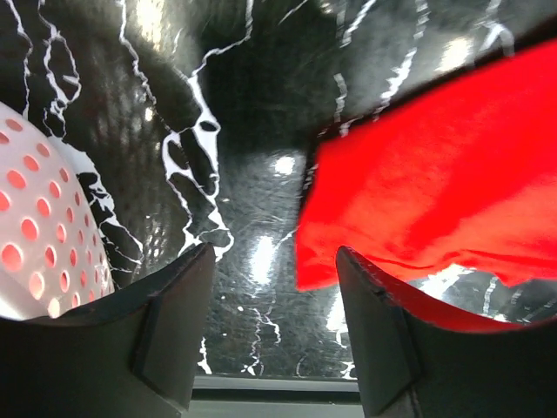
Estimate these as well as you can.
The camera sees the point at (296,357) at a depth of 10.0 in.
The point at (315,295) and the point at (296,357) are 2.8 in apart.
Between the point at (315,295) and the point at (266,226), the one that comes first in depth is the point at (266,226).
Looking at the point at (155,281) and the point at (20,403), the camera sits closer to the point at (20,403).
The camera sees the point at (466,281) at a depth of 8.4 in.
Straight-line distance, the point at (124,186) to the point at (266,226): 2.8 in.
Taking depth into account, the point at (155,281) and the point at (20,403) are 2.2 in apart.
